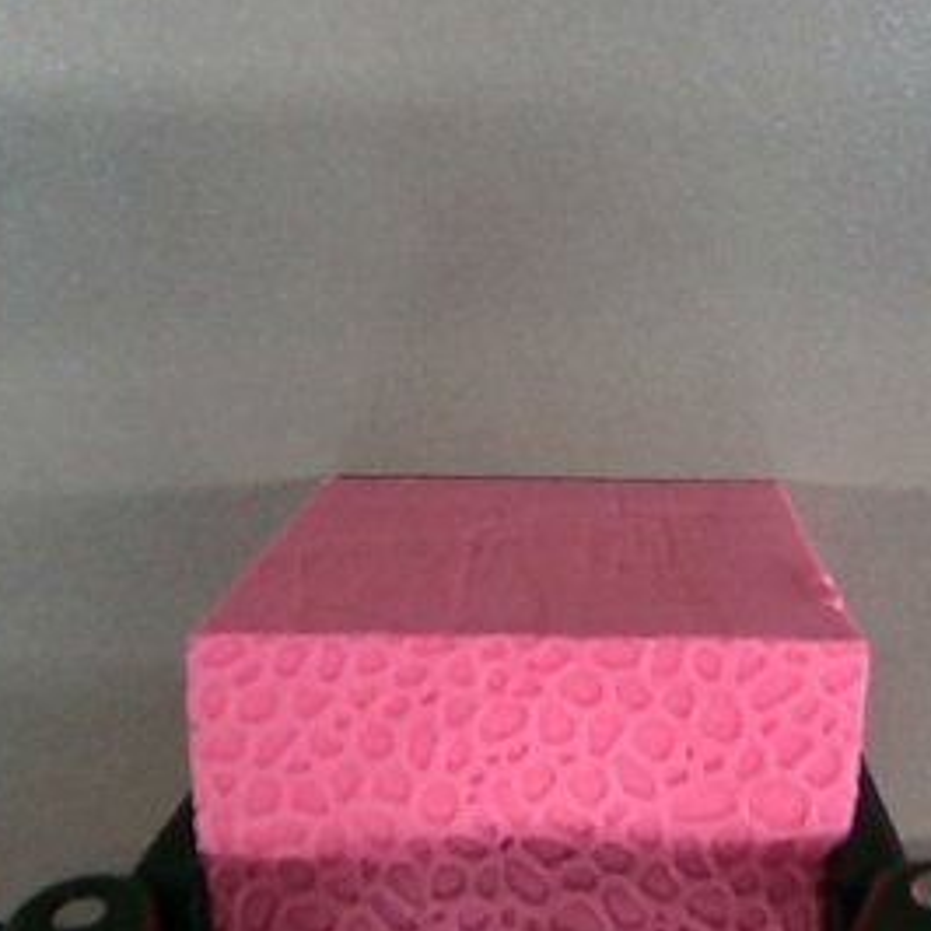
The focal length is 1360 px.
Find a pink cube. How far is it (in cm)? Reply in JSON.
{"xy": [526, 736], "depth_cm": 11.7}
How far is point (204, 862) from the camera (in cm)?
12.2
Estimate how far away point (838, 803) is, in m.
0.12
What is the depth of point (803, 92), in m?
0.17
